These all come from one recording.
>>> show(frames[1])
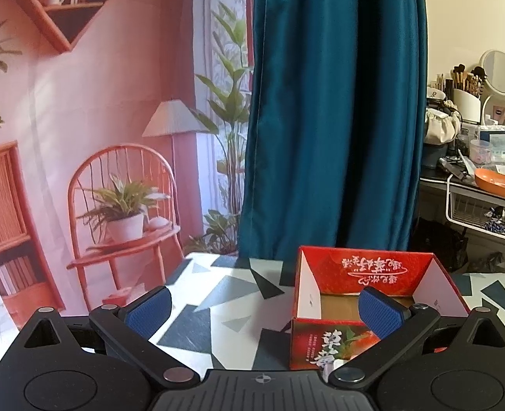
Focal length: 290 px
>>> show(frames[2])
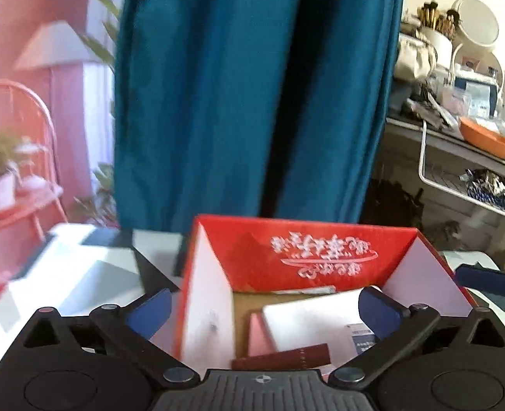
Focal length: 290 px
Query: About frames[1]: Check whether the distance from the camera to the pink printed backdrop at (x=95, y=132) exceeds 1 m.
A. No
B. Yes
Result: A
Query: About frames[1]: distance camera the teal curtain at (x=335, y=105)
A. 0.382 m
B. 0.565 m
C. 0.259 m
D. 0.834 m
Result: B
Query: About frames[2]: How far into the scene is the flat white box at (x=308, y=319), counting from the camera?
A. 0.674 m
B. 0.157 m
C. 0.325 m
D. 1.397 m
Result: C
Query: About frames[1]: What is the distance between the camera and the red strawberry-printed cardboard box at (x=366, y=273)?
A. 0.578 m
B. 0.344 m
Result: A
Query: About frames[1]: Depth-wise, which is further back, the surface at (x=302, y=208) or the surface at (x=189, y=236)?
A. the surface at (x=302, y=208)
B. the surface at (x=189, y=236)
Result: B
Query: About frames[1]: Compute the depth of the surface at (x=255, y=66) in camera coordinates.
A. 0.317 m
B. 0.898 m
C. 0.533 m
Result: C
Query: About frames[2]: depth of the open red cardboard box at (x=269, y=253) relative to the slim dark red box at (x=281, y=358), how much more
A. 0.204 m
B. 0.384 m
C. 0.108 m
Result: C
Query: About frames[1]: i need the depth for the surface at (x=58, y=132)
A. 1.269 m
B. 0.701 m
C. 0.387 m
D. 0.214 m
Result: B
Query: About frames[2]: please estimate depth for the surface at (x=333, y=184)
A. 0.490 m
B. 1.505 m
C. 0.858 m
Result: A
